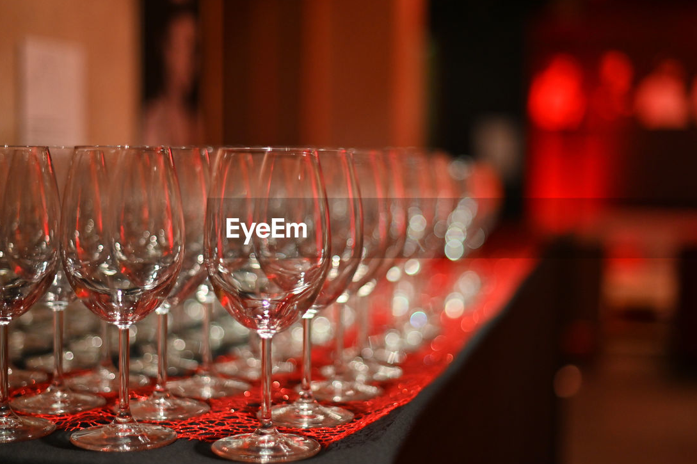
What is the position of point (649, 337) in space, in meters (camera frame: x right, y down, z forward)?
(2.04, 0.71, 6.00)

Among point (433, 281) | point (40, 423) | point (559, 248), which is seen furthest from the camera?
point (559, 248)

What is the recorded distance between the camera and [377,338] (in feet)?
4.39

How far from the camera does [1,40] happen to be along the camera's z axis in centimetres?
207

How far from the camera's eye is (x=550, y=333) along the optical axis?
264 cm

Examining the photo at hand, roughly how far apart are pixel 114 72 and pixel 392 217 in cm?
182

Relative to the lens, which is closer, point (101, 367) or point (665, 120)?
point (101, 367)

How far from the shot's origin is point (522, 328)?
179cm

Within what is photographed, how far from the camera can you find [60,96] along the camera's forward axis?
7.71 ft

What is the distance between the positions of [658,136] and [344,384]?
6.58 metres

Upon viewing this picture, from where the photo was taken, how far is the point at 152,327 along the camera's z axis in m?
1.31

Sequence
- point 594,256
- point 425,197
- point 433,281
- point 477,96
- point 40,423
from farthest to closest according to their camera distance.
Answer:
point 477,96
point 594,256
point 433,281
point 425,197
point 40,423

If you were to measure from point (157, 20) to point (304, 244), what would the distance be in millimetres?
2449

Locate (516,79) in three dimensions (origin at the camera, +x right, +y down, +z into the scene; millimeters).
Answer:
(1330, -1208, 6993)

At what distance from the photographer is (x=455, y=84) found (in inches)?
279

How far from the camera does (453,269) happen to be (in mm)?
2114

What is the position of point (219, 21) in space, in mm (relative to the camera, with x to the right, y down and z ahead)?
(-601, -978, 4065)

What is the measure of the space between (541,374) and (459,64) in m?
5.06

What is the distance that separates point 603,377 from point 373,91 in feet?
7.50

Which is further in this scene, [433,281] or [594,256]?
[594,256]

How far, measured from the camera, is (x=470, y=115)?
705 cm

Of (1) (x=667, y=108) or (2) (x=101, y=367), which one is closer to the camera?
(2) (x=101, y=367)

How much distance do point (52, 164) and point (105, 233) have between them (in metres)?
0.16
